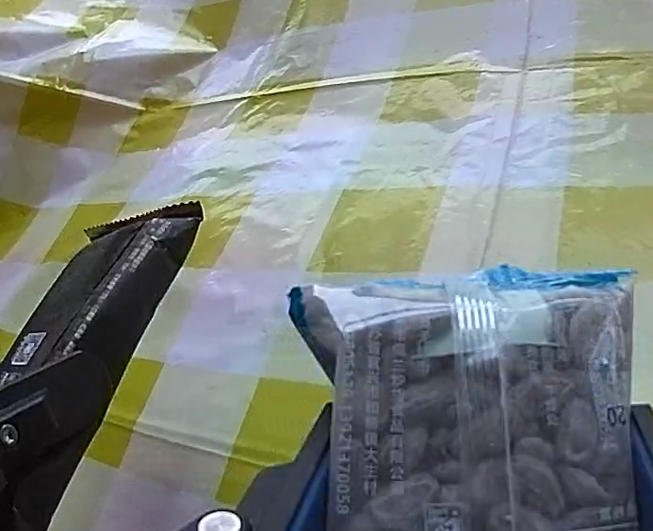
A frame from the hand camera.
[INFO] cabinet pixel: Not in the image
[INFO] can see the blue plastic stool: N
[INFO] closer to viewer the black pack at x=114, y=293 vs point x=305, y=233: black pack at x=114, y=293
